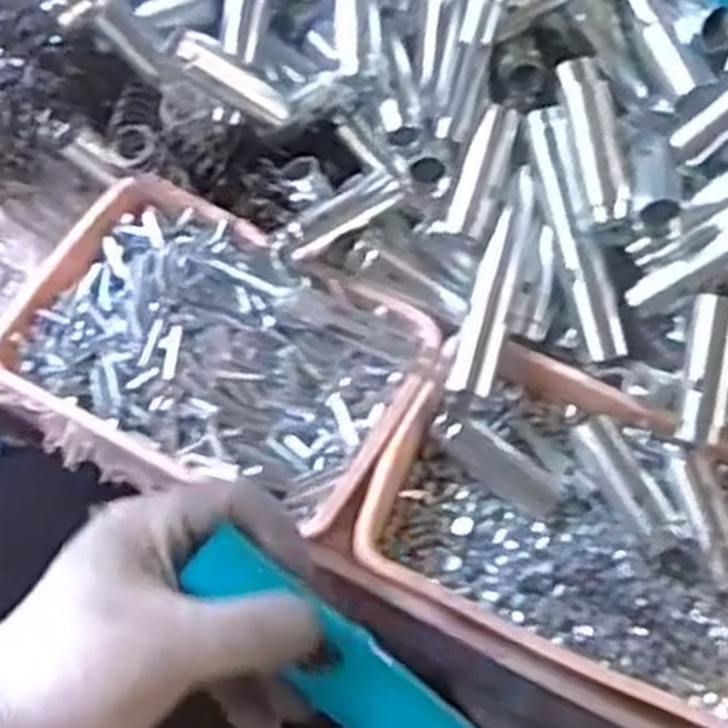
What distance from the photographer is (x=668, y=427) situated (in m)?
0.518

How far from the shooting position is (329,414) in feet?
1.724

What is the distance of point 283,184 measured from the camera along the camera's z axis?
556 millimetres

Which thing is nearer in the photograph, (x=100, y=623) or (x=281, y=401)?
(x=100, y=623)

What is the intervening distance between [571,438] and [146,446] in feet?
0.693

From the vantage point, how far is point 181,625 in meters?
0.356

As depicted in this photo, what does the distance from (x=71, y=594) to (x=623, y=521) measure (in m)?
0.269

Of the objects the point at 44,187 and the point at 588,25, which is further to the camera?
the point at 44,187

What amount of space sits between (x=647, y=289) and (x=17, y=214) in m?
0.359

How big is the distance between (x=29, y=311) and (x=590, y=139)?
0.298 meters

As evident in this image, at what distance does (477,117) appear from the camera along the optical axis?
1.760ft

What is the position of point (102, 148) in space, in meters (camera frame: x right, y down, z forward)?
(-0.145, -0.119, 0.575)

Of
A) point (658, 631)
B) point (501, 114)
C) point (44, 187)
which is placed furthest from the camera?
point (44, 187)

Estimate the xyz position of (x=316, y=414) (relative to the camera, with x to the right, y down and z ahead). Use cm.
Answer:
(-2.4, 2.5, 52.5)

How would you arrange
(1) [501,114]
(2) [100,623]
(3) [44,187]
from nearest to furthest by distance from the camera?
(2) [100,623], (1) [501,114], (3) [44,187]

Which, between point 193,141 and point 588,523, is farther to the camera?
point 193,141

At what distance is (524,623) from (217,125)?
1.000ft

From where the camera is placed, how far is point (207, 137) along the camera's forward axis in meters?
0.574

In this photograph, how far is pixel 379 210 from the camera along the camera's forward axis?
55.1 cm

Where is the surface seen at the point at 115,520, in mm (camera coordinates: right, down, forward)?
(-89, 56, 377)

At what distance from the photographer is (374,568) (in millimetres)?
492

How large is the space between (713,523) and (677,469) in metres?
0.031

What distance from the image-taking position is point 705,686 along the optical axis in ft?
1.616
